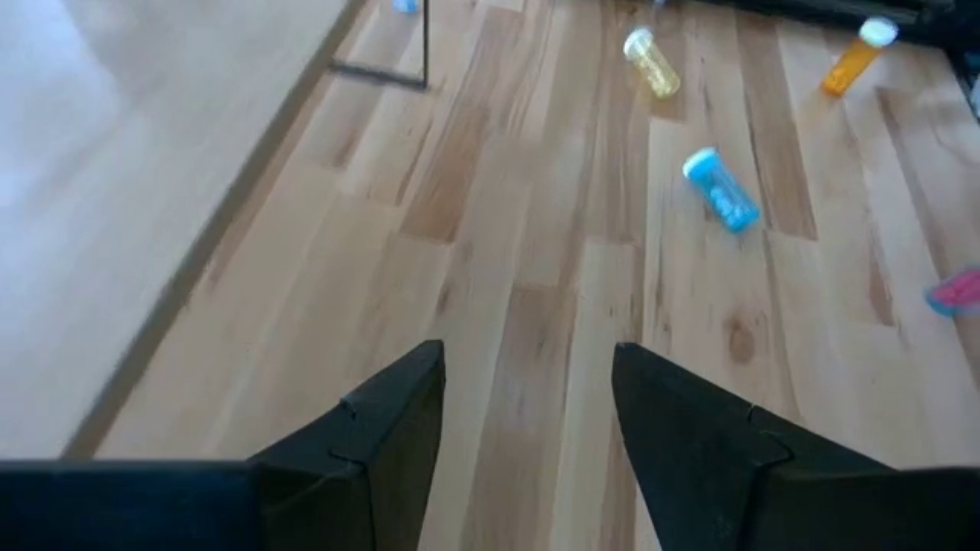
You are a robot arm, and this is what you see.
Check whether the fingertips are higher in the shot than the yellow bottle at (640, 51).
No.
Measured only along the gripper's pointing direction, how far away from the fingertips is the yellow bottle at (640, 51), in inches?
Roughly 15.5 in.
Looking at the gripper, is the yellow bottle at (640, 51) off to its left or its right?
Right for the yellow bottle at (640, 51).
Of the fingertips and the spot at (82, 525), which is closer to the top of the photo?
The fingertips are closer to the top edge than the spot at (82, 525).
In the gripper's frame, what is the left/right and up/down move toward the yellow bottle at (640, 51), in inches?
You'd move 4.8 in to the right and 3.9 in up.
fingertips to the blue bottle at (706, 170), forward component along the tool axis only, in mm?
Around 284 mm forward.
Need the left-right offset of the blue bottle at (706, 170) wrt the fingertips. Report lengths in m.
0.150 m to the right or so.
